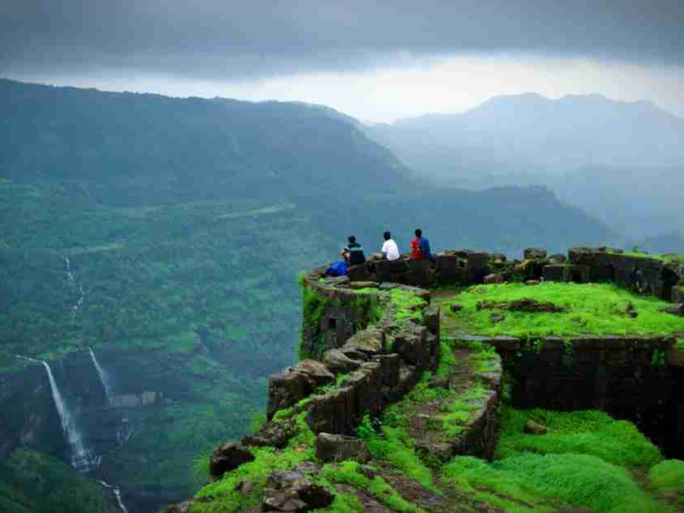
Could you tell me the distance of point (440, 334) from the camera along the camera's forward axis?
17085 millimetres

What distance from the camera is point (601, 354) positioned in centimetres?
1653

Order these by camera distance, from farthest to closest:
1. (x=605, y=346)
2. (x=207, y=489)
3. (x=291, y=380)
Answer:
(x=605, y=346) > (x=291, y=380) > (x=207, y=489)

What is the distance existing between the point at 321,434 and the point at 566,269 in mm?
17469

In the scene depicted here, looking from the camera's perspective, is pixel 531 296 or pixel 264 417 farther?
pixel 531 296

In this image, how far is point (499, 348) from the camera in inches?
655

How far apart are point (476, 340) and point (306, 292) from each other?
6619mm

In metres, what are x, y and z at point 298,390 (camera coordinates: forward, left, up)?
(10.52, 0.59, -1.82)

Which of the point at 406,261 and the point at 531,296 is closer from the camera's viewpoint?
the point at 531,296

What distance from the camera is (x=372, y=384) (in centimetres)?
1132

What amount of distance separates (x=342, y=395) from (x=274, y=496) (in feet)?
10.2

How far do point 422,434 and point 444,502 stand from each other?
2408 millimetres

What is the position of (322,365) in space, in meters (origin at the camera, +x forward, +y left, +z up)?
(11.41, 0.29, -1.61)

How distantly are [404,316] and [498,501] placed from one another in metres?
6.88

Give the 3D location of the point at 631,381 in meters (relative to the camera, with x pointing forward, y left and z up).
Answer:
(16.55, -6.23, -2.68)

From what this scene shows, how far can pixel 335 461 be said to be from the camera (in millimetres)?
8706

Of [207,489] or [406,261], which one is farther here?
[406,261]

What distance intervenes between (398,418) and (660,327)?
28.6 ft

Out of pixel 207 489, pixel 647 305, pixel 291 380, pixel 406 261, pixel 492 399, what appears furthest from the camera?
pixel 406 261

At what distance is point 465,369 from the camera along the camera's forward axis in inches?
593

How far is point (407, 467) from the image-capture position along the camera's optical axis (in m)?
9.59

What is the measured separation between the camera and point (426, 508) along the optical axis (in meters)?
8.25

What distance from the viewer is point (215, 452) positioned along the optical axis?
8591 millimetres
